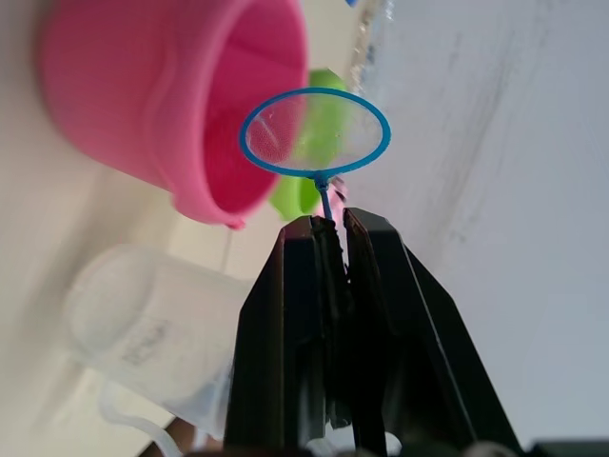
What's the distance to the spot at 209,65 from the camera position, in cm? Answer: 14 cm or so.
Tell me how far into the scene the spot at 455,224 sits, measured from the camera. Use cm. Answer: Maybe 74 cm.
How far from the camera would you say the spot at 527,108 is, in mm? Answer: 664 mm or so.
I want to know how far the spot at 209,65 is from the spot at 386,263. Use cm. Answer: Somewhere around 11 cm.
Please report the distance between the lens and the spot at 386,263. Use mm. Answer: The camera is 66 mm from the spot at 386,263.
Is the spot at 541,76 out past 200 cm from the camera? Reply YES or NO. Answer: NO
